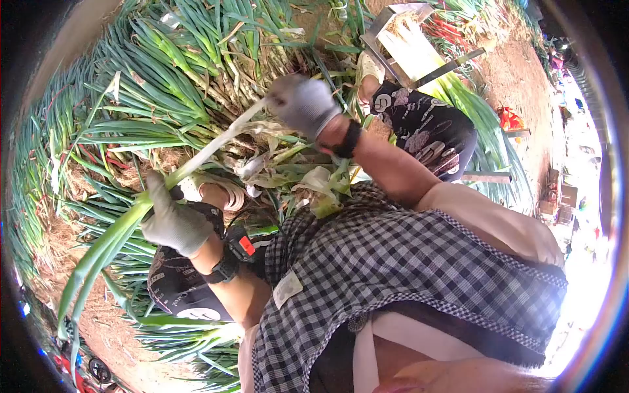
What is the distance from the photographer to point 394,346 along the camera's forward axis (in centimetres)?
12.9

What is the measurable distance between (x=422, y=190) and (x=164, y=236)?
0.401m

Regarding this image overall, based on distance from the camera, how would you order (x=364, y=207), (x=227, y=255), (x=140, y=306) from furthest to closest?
(x=140, y=306) → (x=364, y=207) → (x=227, y=255)

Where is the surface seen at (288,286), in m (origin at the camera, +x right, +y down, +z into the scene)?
(-0.024, 0.113, 0.232)

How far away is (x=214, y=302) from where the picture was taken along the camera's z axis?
314 mm

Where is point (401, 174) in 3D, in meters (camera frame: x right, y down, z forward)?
(0.151, -0.034, 0.301)

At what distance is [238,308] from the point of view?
28.5 cm

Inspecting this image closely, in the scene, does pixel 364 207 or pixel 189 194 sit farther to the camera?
pixel 189 194

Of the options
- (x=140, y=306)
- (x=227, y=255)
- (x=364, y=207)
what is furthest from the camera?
(x=140, y=306)

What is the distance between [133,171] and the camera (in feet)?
1.786

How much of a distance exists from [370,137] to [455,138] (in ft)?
0.792

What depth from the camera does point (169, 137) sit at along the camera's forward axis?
1.883 ft

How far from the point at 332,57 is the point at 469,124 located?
1.971ft

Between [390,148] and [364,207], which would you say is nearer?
[390,148]

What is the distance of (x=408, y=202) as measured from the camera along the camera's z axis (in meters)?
0.334

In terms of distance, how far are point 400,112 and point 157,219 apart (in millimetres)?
609

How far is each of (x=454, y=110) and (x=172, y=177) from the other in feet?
1.871

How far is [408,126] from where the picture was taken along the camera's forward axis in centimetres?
49.1

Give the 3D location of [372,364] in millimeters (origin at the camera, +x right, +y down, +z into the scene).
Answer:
(56, 147, 123)

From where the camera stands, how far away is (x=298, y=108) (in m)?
0.269

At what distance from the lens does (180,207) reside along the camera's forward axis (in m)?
0.227

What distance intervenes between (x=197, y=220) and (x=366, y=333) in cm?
25.0
